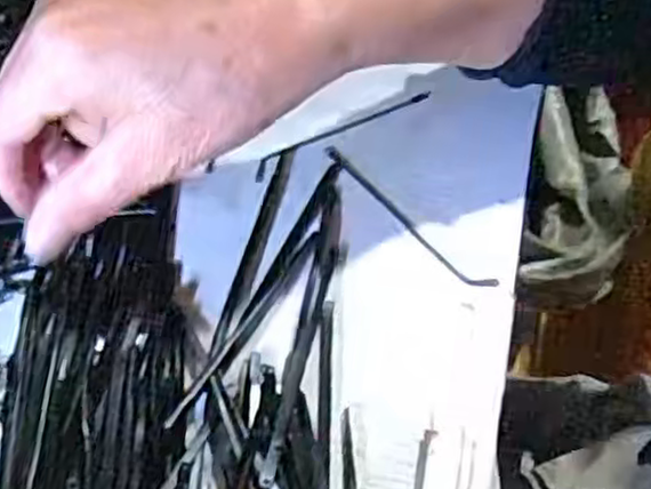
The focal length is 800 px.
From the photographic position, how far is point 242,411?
10.09 inches

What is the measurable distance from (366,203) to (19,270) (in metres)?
0.134

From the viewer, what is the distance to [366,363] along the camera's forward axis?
277mm

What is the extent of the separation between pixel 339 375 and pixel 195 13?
4.93 inches

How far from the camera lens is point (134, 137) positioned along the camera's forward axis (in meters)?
0.244

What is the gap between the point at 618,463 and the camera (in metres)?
0.321

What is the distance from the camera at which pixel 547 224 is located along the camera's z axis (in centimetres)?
72.4

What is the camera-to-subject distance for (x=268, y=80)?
0.798 feet

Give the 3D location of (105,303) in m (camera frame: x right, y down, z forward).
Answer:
(-0.077, 0.021, 0.275)

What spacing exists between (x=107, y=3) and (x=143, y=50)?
1.9 centimetres

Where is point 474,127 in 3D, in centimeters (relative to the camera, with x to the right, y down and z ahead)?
(6.2, -4.9, 35.1)

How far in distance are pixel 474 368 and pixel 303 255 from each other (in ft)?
0.241

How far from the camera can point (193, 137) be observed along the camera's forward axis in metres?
0.246

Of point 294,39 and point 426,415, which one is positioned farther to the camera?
point 426,415

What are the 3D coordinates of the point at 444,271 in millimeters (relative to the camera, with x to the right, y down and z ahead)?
(44, 10, 304)

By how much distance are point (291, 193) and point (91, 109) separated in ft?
0.328

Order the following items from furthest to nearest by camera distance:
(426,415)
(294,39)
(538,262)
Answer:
(538,262), (426,415), (294,39)

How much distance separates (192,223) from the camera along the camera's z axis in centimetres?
30.5

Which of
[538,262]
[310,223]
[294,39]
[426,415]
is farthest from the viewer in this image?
[538,262]

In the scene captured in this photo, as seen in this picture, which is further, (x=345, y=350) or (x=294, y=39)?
(x=345, y=350)

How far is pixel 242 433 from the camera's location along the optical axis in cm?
25.1

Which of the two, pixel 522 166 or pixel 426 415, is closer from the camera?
pixel 426 415
